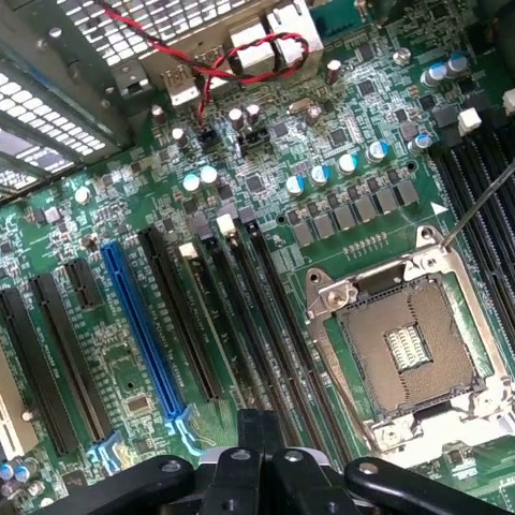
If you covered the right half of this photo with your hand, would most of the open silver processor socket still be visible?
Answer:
no
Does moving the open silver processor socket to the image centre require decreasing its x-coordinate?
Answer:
yes
